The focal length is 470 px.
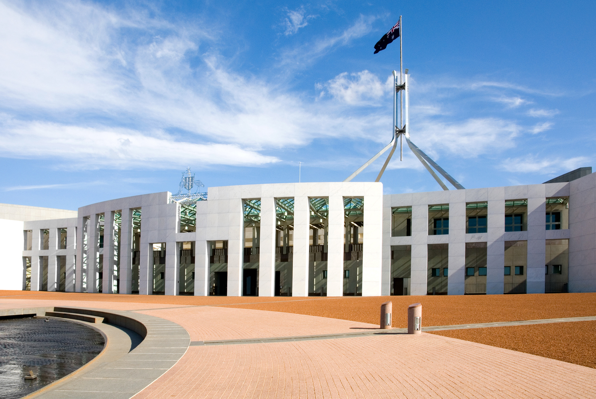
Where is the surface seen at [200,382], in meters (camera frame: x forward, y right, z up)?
(7.84, -1.62, -3.04)

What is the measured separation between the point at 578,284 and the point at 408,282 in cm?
1586

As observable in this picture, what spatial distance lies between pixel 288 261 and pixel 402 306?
26250 millimetres

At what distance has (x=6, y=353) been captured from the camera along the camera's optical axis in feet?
40.9

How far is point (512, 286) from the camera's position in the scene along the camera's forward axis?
4234 centimetres

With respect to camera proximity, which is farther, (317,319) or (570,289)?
(570,289)

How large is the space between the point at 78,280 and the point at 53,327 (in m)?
37.0

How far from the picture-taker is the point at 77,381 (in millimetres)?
7613

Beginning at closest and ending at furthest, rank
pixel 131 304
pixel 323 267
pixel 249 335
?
pixel 249 335
pixel 131 304
pixel 323 267

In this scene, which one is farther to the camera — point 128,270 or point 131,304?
point 128,270

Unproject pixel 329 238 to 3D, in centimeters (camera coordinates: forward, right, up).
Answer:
(3831, 253, -319)

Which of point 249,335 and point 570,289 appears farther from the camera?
point 570,289

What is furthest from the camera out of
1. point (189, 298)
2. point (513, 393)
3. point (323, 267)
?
point (323, 267)

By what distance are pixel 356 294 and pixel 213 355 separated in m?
39.6

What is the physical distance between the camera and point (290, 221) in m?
51.5

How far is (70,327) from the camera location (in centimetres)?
1830

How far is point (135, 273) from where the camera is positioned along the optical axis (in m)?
58.6

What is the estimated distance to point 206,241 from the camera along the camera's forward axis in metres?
41.6

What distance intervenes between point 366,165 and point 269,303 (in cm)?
2358

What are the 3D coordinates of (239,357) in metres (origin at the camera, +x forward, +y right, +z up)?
(10.02, -1.25, -3.36)

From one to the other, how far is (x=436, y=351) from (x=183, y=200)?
132 feet

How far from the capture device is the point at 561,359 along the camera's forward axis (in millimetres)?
9586

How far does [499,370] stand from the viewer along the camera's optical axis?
8672mm
